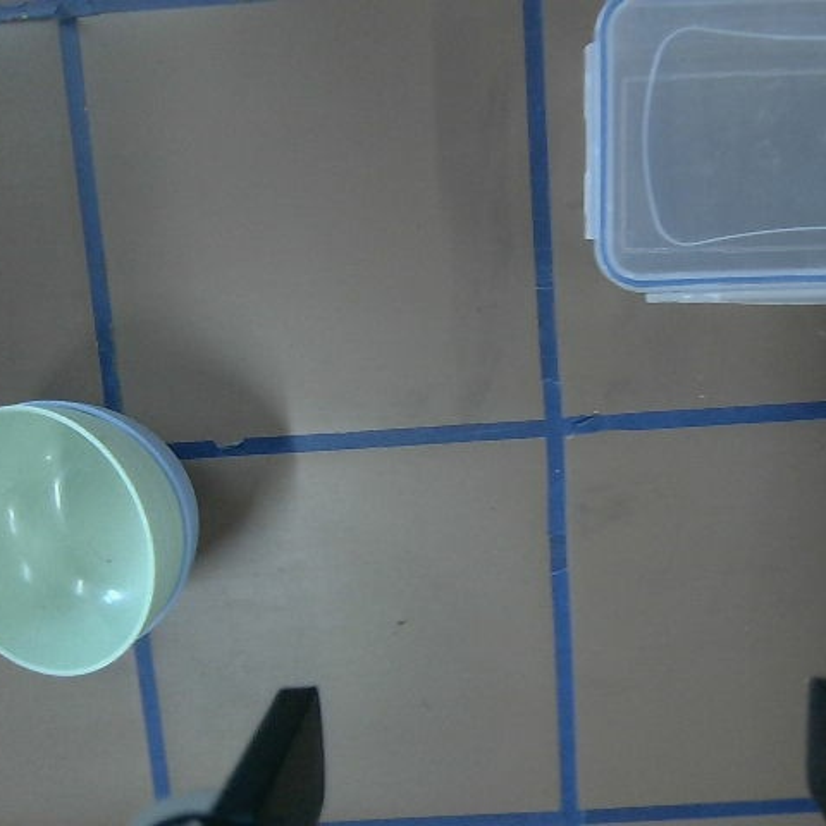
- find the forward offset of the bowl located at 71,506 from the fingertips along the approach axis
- 11.6 in
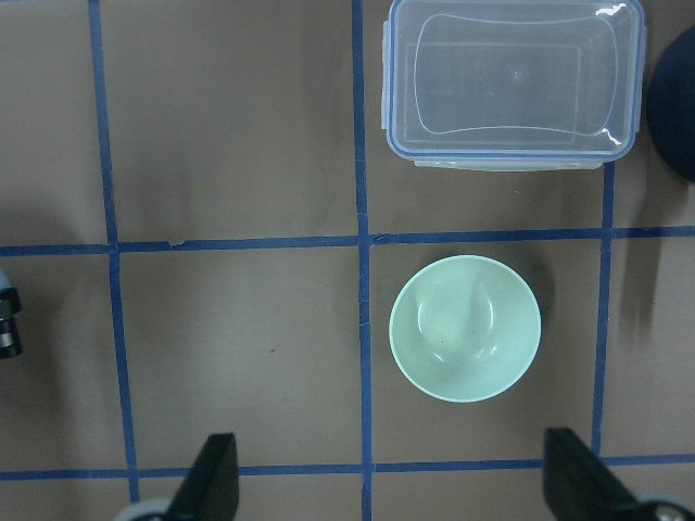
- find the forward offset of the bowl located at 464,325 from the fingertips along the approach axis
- 13.3 in
